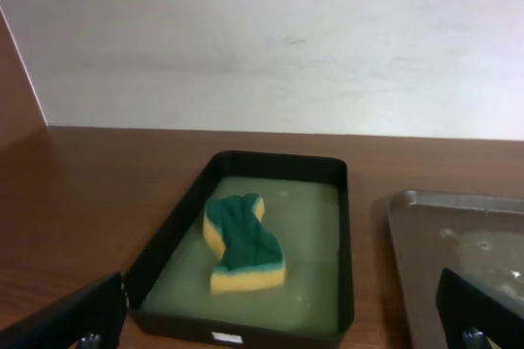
1. Relative to the TCP, is the small black tray at column 276, row 166 off to the right?
No
2. What about the sponge at column 249, row 268, within 40 centimetres of the jaw tips?
Yes
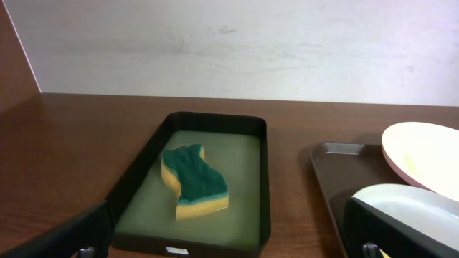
3. Relative to the TCP, is the sponge at column 196, row 183 off to the right?
No
4. What about the small black tray at column 187, row 121, within 90 centimetres of the jaw tips?
Yes
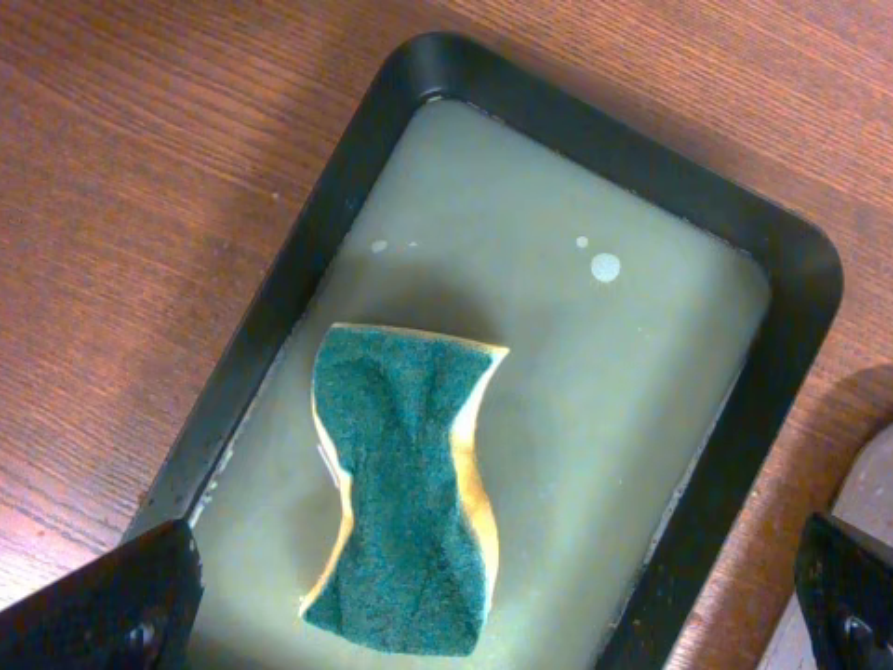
5. Relative to the TCP, is the small black tray at column 439, row 66 off to the right?
No
6. What about the sponge at column 399, row 596, within 8 centimetres of the jaw tips?
No
